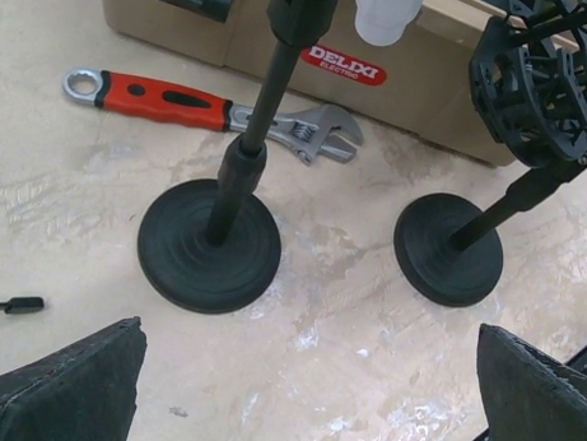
When packing items in order from the camera's right side to its left side, would the gripper be packed before the handle?
Answer:
Yes
Would it be wrong to say the gripper is to the right of the handle in the wrist camera image?
Answer:
No
